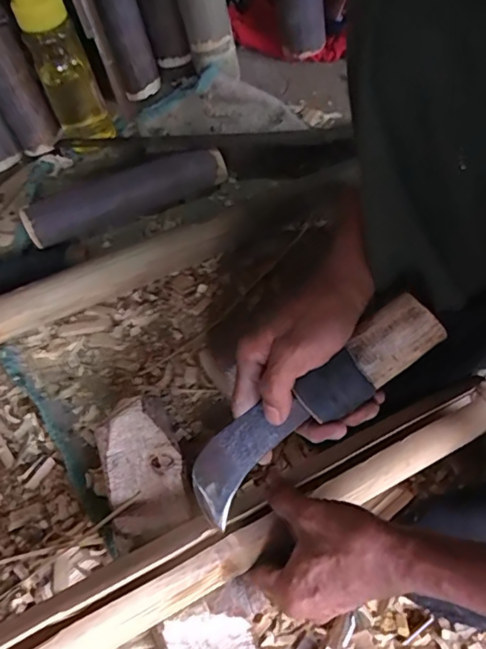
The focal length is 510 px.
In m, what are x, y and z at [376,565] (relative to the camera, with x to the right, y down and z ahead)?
(0.091, 0.163, 0.348)

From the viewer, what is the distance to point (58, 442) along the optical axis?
0.543 meters

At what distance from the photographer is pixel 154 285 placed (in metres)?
0.638

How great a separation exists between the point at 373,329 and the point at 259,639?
300 millimetres

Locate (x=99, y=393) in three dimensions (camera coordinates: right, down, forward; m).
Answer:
(-0.162, 0.078, 0.581)

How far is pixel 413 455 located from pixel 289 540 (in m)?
0.141

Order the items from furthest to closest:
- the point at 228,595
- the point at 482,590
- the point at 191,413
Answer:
the point at 191,413
the point at 228,595
the point at 482,590

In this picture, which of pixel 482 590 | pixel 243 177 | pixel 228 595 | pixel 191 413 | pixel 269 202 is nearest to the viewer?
pixel 482 590

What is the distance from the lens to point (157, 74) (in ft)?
2.580

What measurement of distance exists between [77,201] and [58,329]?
16.1cm

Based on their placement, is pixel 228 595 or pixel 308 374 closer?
pixel 308 374

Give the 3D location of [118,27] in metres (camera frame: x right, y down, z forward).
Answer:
(-0.169, -0.403, 0.699)

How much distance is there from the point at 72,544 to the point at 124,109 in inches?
22.94

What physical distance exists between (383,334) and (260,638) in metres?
0.299

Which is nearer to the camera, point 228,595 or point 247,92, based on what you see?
point 228,595

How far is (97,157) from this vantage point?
0.733m

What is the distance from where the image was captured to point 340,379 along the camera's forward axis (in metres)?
0.375

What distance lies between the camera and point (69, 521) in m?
0.513

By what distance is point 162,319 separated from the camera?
0.622 m

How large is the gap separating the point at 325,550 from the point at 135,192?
47.5 cm

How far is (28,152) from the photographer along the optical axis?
0.724 m

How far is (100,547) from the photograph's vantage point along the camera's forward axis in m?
0.501

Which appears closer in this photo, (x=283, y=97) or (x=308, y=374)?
(x=308, y=374)
